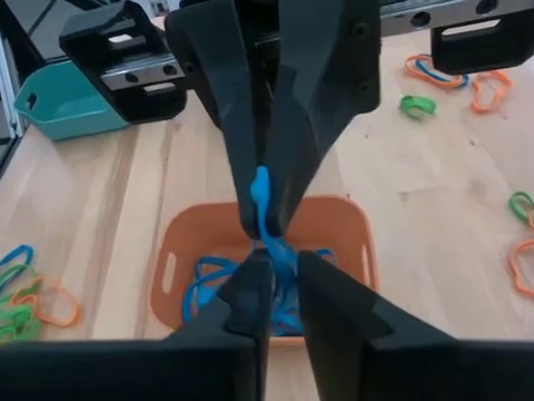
required lateral move for the orange basket near 330,223: right
remaining fingertip advance to the orange basket near 330,223: 169mm
